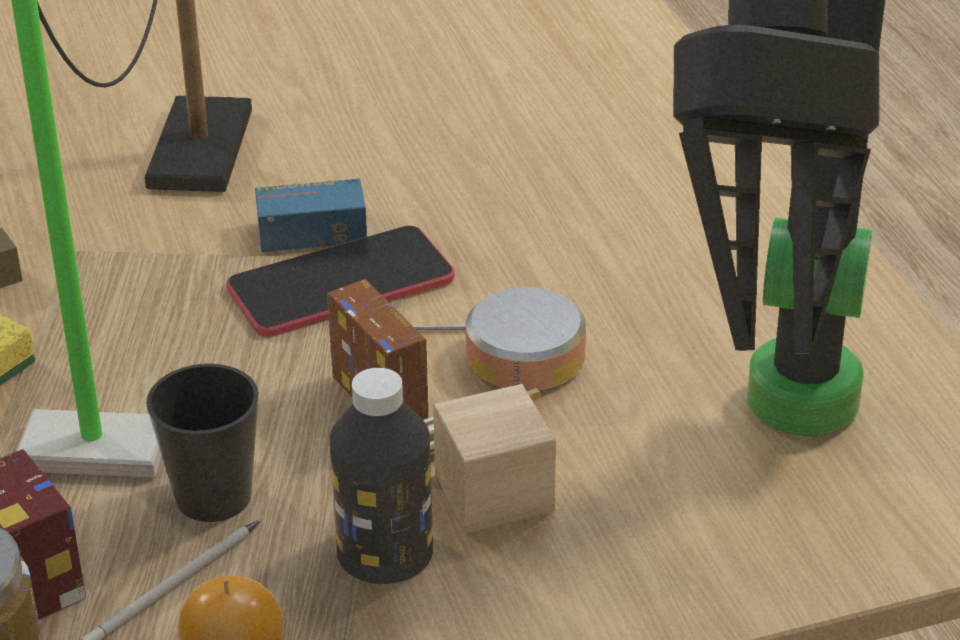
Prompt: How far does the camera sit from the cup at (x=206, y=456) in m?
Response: 1.30

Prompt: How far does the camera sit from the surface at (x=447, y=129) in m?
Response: 1.73

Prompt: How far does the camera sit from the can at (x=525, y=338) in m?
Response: 1.44

